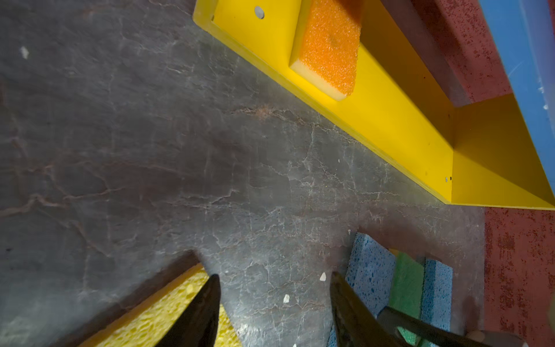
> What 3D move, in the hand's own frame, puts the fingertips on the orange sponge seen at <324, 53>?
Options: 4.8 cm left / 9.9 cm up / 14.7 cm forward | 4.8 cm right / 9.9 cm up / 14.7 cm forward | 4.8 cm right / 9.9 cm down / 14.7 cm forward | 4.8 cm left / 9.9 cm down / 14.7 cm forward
4.8 cm right / 9.9 cm up / 14.7 cm forward
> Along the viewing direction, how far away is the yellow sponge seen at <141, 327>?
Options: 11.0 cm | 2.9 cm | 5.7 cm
11.0 cm
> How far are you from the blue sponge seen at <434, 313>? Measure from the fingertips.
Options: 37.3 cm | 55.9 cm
37.3 cm
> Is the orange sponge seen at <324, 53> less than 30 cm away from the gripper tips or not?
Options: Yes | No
Yes
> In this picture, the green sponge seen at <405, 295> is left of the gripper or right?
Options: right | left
right
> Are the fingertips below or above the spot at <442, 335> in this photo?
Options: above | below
above
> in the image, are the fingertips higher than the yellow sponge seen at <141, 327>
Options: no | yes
yes
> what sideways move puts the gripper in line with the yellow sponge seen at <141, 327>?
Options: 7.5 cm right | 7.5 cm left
7.5 cm left
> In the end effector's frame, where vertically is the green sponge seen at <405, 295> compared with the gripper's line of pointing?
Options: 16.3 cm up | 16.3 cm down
16.3 cm down
